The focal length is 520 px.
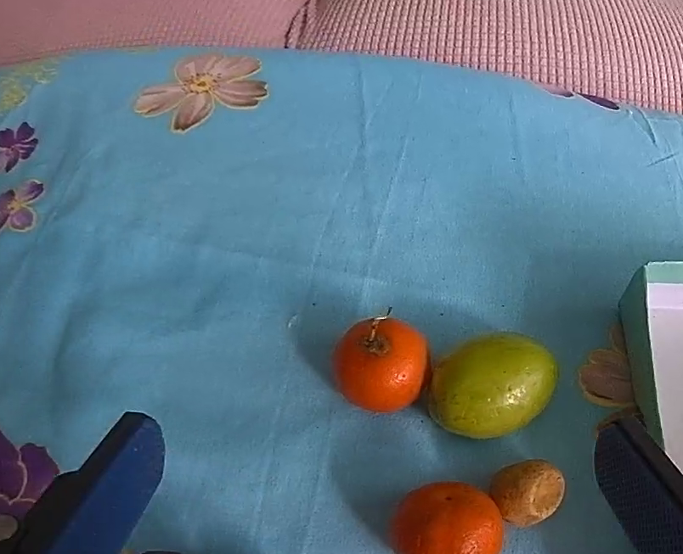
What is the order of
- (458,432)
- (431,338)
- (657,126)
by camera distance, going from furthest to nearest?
(657,126) > (431,338) > (458,432)

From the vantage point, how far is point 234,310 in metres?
0.217

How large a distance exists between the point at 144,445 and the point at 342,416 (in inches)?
3.92

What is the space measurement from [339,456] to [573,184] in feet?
0.597

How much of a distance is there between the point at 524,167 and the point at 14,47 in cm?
48.7

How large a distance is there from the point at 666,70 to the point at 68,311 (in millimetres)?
440

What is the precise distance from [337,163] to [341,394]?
0.407 feet

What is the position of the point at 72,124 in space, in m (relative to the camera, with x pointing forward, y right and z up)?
(0.294, -0.175, 0.097)

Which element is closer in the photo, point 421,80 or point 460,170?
point 460,170

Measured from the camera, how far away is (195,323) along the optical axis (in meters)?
0.214

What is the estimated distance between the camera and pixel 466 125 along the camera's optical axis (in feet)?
0.909

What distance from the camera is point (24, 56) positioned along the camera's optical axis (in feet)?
1.317

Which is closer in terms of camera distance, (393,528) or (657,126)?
(393,528)

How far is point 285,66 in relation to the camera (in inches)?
12.43

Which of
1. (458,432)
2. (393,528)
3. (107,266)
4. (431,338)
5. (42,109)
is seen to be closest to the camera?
(393,528)

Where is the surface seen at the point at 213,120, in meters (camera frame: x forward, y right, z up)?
(0.288, -0.075, 0.090)

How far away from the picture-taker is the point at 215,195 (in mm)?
254

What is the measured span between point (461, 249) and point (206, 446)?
0.453ft

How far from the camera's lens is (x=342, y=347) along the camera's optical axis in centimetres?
18.4

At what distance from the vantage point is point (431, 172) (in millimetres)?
258

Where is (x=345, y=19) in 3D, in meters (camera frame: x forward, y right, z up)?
(0.397, 0.001, 0.215)

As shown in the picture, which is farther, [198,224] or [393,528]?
[198,224]

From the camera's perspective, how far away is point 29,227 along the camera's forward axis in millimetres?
246
